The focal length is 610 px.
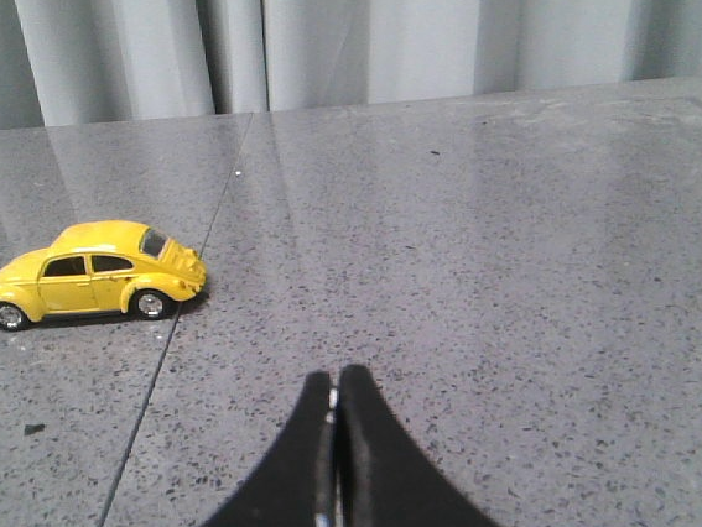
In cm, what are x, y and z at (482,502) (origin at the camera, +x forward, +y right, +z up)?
(19.6, 4.1, -7.5)

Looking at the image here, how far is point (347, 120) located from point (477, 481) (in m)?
0.465

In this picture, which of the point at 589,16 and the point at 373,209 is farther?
the point at 589,16

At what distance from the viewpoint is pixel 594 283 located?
307 mm

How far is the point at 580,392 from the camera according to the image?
23.8 cm

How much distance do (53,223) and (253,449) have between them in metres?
0.279

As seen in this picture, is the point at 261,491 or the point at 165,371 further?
the point at 165,371

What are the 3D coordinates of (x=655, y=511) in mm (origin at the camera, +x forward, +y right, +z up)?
(190, 92, -75)

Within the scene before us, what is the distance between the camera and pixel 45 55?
2.097 feet

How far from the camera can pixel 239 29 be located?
24.56 inches

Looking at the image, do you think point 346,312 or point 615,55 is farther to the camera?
point 615,55

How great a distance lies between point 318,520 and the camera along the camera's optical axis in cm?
6.8

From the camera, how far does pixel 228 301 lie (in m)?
0.313

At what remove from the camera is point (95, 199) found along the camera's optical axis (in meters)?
0.454

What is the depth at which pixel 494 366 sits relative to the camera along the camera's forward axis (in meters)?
0.254

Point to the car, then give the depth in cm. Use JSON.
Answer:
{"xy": [95, 276], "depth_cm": 29.0}

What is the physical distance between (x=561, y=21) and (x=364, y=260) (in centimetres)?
46.2

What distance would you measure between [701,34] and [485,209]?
45.6 centimetres
